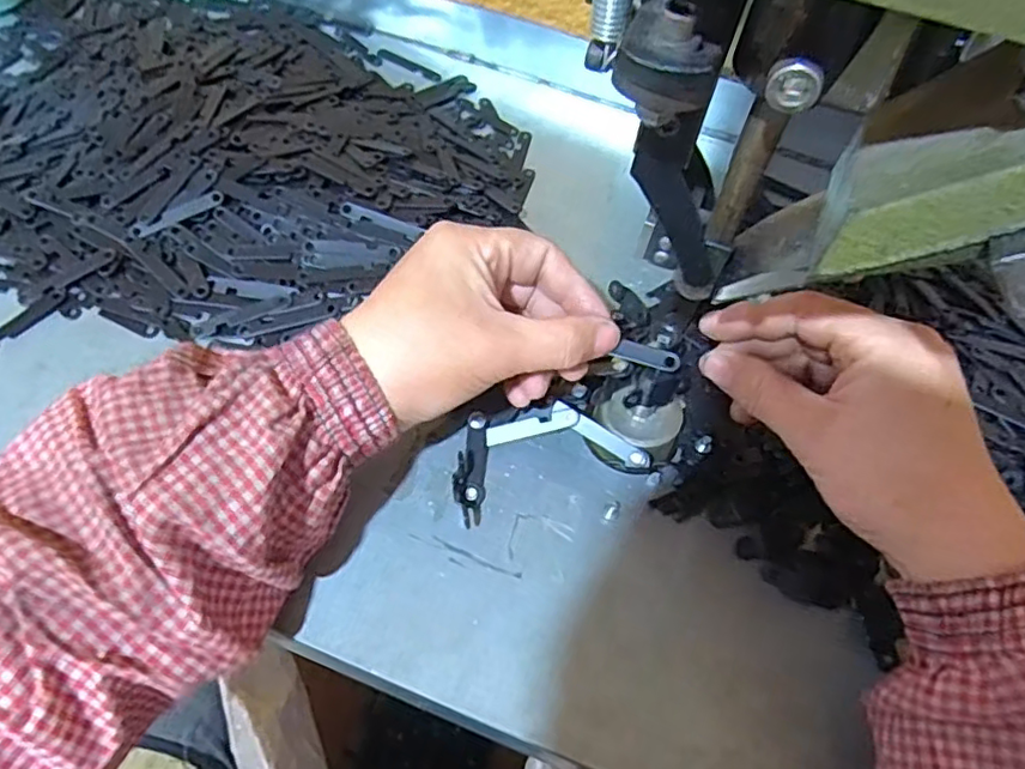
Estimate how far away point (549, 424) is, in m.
0.322
